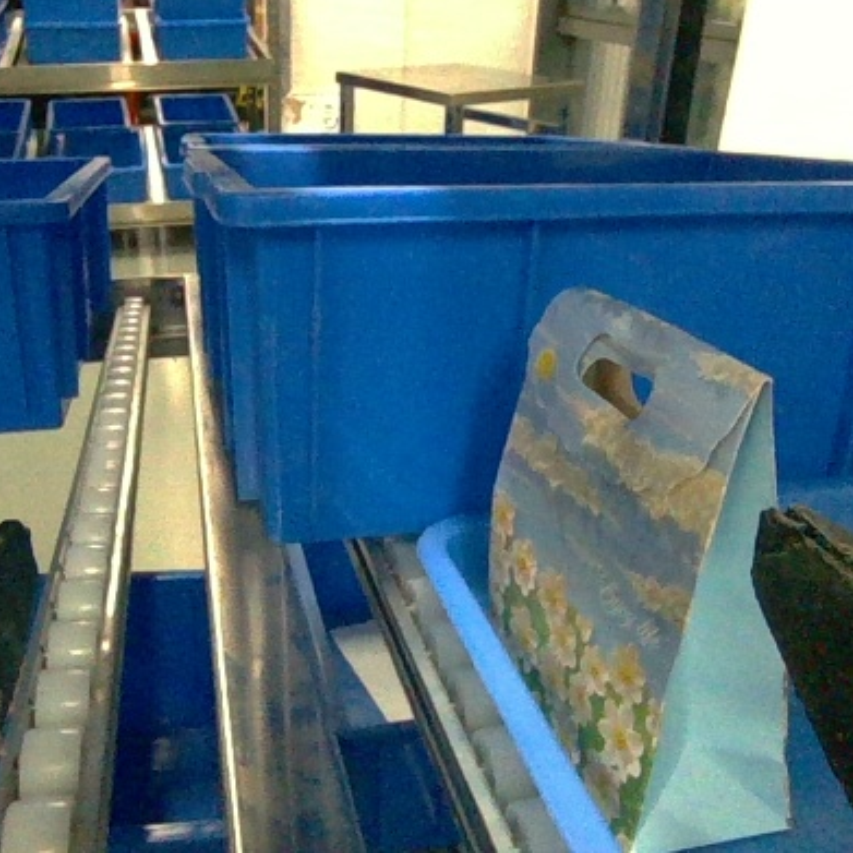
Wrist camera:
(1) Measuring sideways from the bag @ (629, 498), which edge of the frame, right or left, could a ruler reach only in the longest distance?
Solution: Left.
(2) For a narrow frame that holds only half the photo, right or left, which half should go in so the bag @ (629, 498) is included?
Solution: Right.
